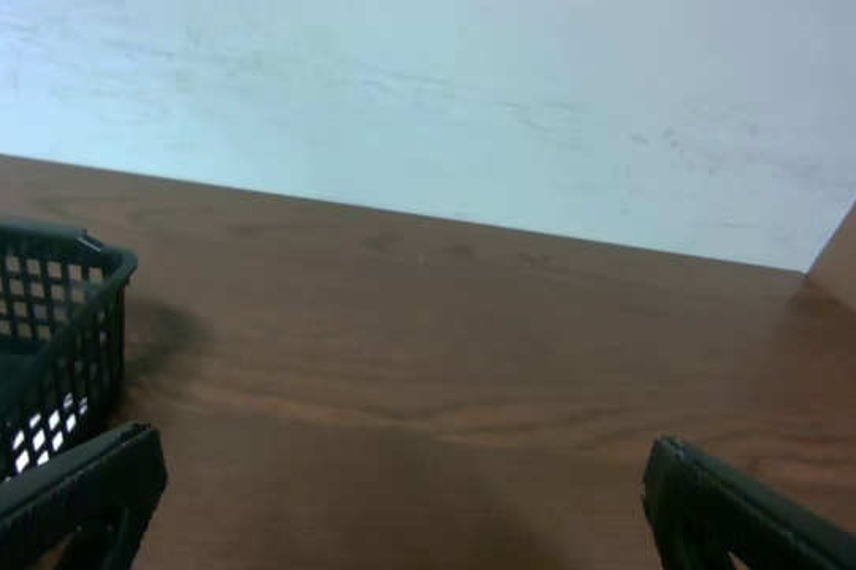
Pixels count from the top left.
The distance from the gripper fingertips to the black basket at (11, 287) is what? I need it in meters. Answer in JSON. -> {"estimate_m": 0.319}
